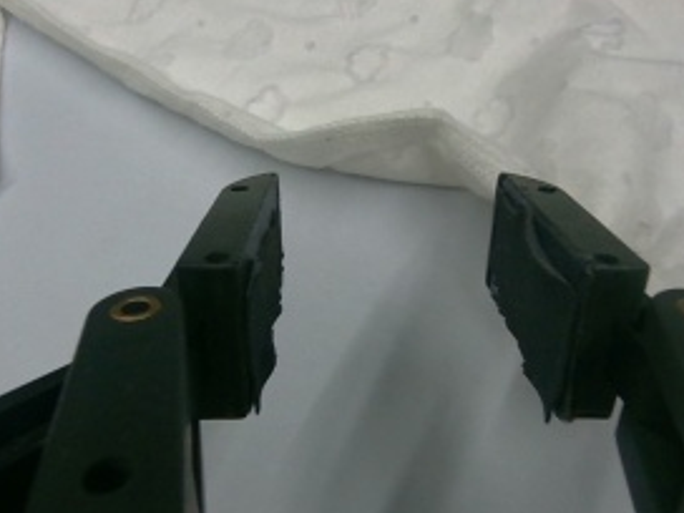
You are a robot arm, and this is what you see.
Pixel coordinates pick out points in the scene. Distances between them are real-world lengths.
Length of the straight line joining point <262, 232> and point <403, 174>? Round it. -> about 6 cm
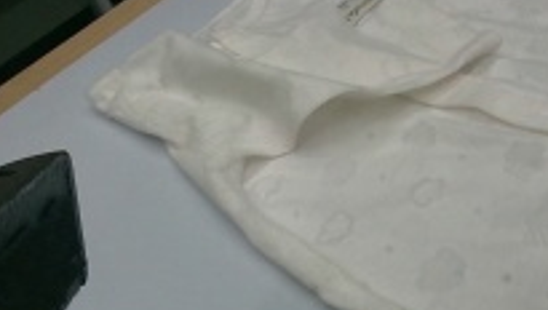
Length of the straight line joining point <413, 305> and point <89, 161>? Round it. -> about 20 cm
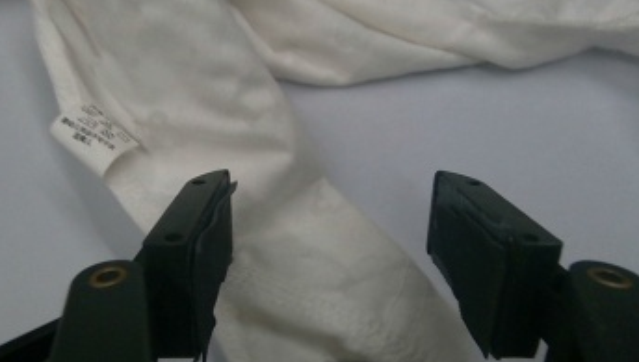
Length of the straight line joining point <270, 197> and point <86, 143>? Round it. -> about 6 cm
